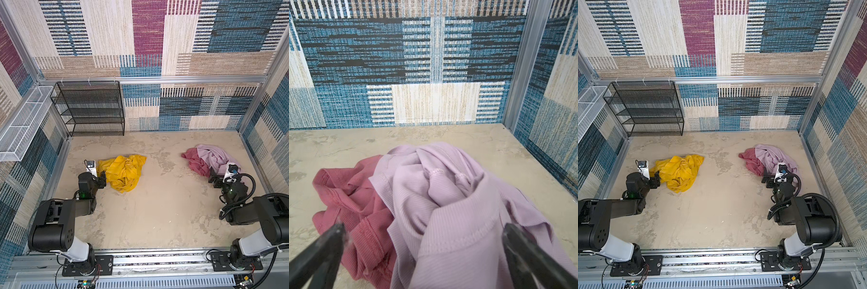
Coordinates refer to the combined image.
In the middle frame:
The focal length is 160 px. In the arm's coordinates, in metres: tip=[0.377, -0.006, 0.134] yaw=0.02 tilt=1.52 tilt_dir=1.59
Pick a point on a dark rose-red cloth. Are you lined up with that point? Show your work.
Dark rose-red cloth: pixel (350, 200)
Spot straight below the gripper: (422, 250)
Offset right in the image ≈ -0.088 m
Offset up in the image ≈ 0.083 m
Image right, in the arm's axes = (cos(yaw), sin(yaw)) = (cos(0.02), sin(0.02)) = (1.000, 0.020)
Image up, in the arm's axes = (-sin(yaw), cos(yaw)) = (-0.020, 1.000)
Move = offset right * image right + offset up * image up = -0.088 * (1.000, 0.020) + 0.083 * (-0.020, 1.000) = (-0.090, 0.081) m
New position = tip + move = (0.377, -0.006) + (-0.090, 0.081) = (0.287, 0.075) m
Distance to move = sqrt((-0.090)^2 + 0.081^2) = 0.121 m
Lined up (within 0.02 m)? 0.121 >= 0.02, so no
